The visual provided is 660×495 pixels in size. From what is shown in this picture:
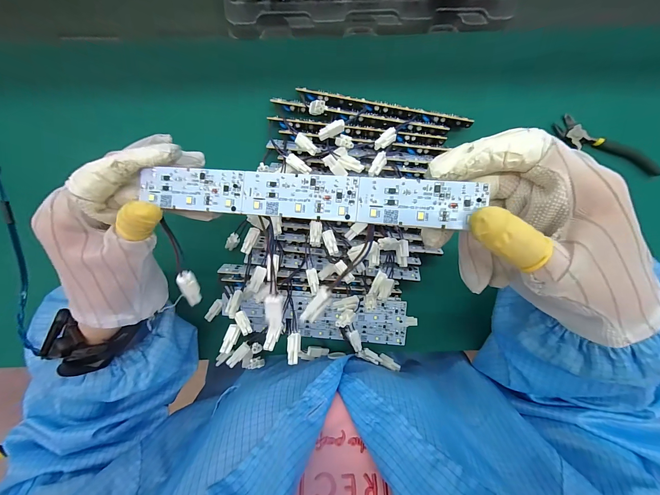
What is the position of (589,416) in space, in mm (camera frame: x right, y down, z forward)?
(228, 149, 252)

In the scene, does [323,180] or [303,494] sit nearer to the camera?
[323,180]

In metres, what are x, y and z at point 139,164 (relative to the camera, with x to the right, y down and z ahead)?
(-0.109, -0.048, 0.163)

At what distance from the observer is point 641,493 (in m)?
0.20

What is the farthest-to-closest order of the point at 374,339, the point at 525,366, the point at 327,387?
the point at 374,339, the point at 525,366, the point at 327,387

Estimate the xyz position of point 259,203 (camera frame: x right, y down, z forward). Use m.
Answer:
(-0.039, -0.024, 0.158)

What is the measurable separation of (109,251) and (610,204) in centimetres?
26.5

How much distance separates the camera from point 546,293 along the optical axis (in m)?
0.14

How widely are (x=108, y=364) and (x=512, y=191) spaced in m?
0.31

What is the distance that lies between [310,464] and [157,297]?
0.548 feet

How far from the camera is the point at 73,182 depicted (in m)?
0.16

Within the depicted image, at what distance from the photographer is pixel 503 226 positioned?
0.425 ft

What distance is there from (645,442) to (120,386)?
43.9 cm

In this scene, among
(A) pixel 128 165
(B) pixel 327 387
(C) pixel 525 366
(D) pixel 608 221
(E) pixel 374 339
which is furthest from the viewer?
(E) pixel 374 339

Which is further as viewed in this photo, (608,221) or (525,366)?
(525,366)

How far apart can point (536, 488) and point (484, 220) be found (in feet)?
0.72

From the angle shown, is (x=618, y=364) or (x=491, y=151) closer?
(x=491, y=151)

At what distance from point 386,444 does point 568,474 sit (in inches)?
5.62

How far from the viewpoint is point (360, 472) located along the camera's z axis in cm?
19.1

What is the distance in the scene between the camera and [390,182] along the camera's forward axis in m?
0.15

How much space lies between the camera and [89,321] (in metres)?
0.20

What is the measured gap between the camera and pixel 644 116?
0.53 metres

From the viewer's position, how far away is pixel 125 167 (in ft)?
0.53
